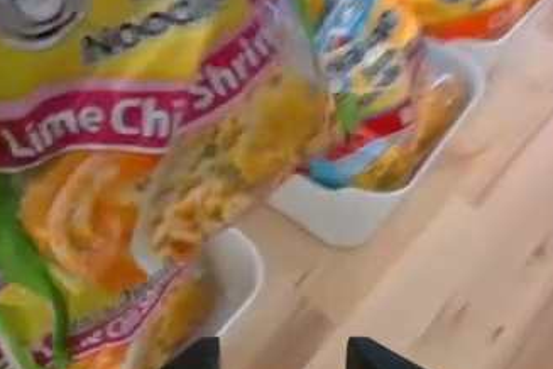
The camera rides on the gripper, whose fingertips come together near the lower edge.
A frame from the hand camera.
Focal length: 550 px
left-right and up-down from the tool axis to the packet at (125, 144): left by 3.9 centimeters and up by 3.7 centimeters
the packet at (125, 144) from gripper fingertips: 7.3 centimeters
